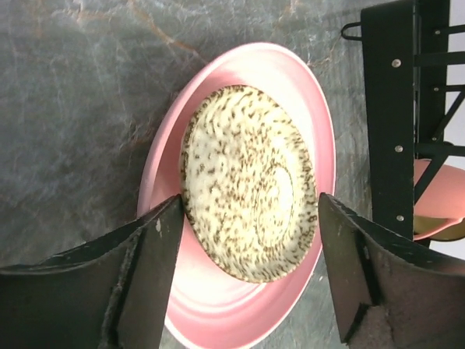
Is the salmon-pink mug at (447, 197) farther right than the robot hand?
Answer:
yes
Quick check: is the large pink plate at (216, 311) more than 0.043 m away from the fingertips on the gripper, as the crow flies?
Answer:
yes
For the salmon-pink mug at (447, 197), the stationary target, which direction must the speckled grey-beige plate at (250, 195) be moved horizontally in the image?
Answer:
right
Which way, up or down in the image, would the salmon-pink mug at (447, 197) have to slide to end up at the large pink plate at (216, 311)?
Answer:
down
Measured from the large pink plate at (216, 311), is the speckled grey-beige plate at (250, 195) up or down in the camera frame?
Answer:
up
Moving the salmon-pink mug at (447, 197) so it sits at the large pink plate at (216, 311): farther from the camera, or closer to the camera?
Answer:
closer
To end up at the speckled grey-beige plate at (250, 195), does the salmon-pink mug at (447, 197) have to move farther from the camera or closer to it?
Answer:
closer
